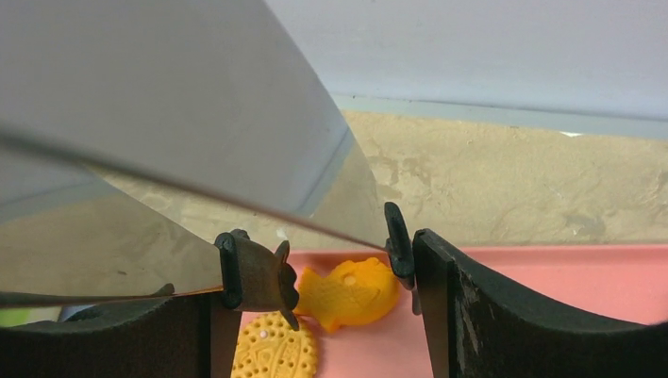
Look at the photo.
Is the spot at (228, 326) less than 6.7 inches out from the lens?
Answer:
Yep.
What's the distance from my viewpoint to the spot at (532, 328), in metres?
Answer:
About 0.061 metres from the camera.
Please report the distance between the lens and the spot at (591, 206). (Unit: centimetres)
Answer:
Approximately 23.8 centimetres.
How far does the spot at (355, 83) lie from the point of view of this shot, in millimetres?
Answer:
327 millimetres from the camera.
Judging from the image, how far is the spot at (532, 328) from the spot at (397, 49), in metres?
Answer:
I get 0.268 metres.
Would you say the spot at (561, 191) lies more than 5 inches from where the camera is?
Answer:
Yep.
